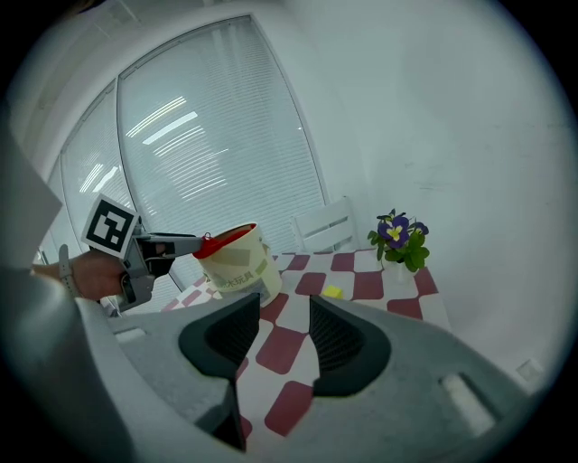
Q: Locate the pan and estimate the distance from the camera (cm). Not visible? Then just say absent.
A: absent
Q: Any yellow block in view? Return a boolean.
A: True
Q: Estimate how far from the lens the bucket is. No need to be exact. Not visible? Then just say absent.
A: 27 cm.
